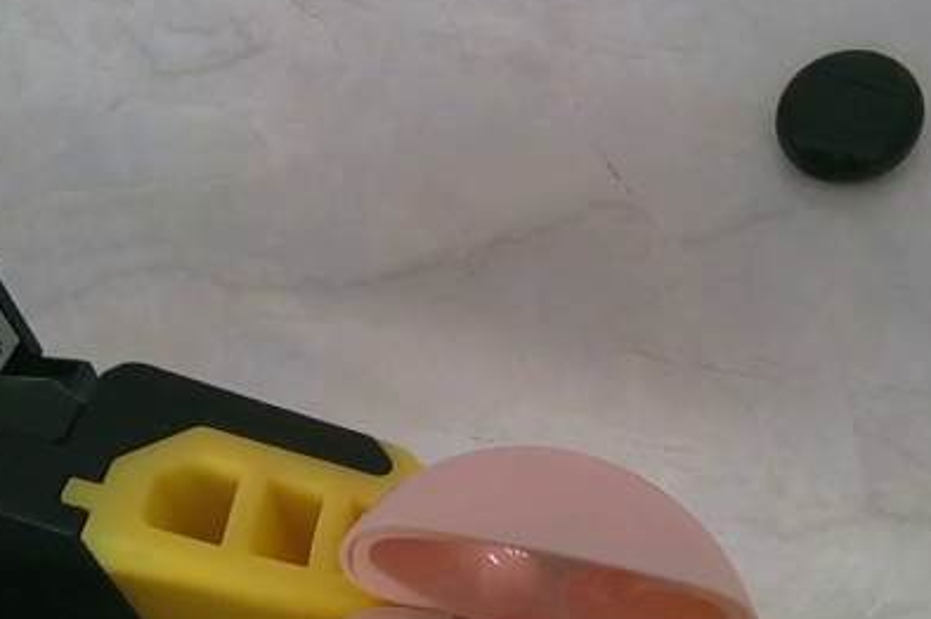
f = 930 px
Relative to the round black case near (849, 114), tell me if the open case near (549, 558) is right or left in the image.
Left.
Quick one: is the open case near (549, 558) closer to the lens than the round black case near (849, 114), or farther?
Closer.
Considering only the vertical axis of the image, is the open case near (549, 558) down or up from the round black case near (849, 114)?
Down.
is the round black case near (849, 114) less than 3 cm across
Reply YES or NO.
NO.
